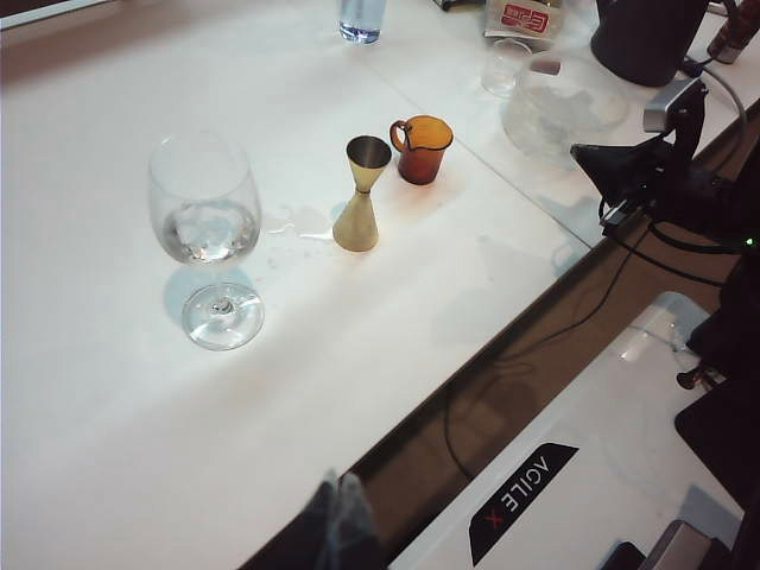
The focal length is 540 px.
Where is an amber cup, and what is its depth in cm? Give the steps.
Position in the image: (429, 135)
Opposite edges: (416, 117), (432, 179)
Span in pixels = sqrt((432 - 416)^2 + (179 - 117)^2) = 64 px
True span ≈ 7.6 cm
Distance = focal length * true span / span in pixels = 540 * 7.6 / 64 = 64.1 cm
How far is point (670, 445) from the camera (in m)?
0.553
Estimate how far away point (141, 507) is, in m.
0.426
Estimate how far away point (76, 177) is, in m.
0.586
